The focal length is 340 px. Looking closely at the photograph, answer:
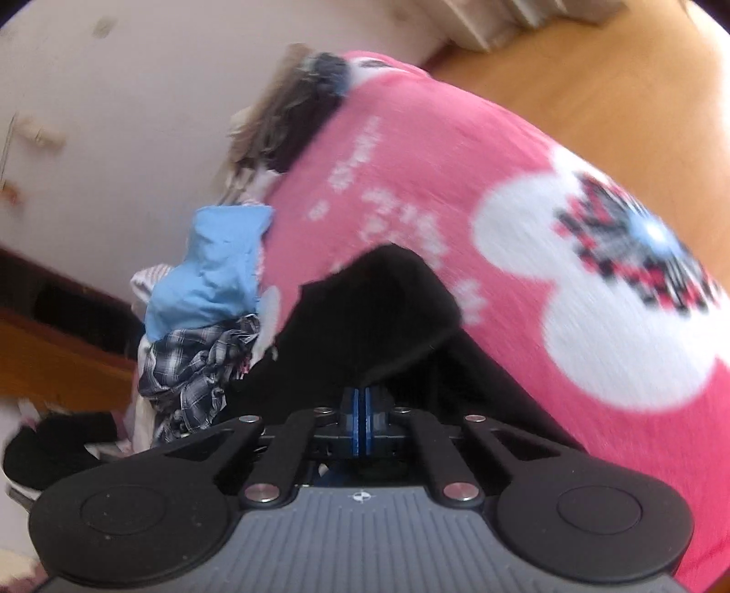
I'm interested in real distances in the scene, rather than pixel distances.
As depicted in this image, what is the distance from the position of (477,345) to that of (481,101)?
0.279 m

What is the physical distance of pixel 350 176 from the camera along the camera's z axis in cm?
40.9

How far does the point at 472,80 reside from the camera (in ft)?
3.561

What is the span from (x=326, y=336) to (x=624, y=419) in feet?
0.873

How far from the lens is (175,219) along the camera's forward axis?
150.6cm

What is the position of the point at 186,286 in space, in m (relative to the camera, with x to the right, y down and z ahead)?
(-0.273, -0.044, 0.478)

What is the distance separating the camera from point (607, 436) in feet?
0.468

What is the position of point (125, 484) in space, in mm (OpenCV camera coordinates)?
(-49, 35, 51)

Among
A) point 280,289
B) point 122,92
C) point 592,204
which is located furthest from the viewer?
point 122,92

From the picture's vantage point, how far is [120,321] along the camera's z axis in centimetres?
212.4

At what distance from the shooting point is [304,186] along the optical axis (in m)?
0.507

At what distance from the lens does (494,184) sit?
248 millimetres

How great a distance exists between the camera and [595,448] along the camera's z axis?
145 millimetres

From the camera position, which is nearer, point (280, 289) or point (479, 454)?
point (479, 454)

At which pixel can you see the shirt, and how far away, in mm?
(378, 310), 285 mm

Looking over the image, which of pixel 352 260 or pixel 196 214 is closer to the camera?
pixel 352 260

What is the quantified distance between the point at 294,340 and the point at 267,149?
0.420m

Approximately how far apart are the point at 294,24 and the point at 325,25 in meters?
0.136
